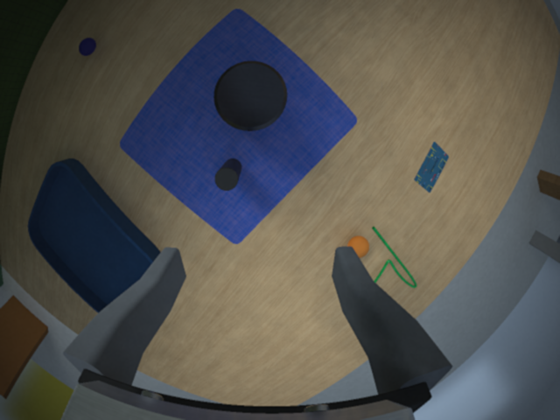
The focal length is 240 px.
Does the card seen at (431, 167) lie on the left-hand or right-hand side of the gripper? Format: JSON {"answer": "right"}
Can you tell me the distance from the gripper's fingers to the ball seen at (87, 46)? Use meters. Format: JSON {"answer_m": 0.421}
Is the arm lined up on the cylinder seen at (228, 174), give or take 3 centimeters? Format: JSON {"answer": false}
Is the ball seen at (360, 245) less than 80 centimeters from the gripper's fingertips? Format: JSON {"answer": true}
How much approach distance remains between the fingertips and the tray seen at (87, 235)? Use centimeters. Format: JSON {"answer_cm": 21.6}
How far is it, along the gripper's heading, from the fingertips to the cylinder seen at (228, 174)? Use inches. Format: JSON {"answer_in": 6.7}
